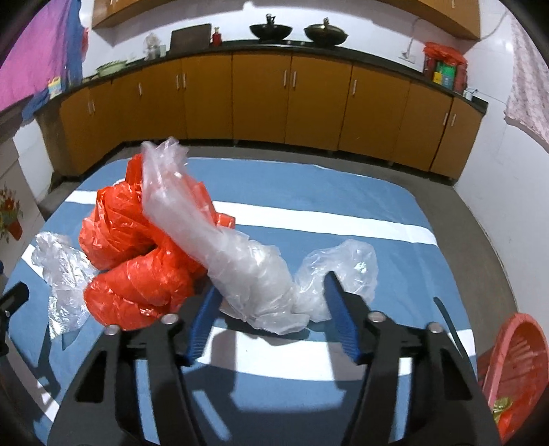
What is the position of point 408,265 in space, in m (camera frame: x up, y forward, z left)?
(-0.041, 0.170, -0.128)

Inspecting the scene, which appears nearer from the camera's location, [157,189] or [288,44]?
[157,189]

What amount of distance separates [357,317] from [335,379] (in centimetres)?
6.8

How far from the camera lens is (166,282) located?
10.6cm

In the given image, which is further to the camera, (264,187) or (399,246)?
(264,187)

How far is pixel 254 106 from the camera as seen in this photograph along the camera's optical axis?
1.26 meters

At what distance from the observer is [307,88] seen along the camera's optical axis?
1.14m

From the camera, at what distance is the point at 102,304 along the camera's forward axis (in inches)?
3.84

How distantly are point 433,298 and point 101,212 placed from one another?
0.29 metres

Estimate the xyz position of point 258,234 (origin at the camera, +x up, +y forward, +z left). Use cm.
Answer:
(-1.1, 19.6, 1.5)

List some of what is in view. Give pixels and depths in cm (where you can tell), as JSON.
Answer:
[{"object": "long translucent white bag", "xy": [240, 261], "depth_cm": 9.5}, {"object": "red basket", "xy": [511, 371]}, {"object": "orange bags", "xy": [137, 247], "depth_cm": 13.3}]

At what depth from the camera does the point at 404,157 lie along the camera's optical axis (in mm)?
1328

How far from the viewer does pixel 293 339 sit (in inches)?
4.99

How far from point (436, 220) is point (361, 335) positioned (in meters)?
1.36

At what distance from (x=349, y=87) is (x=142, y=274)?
1.43 m

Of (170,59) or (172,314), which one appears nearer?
(172,314)

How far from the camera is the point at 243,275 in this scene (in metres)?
0.10

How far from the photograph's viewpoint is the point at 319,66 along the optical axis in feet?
3.35
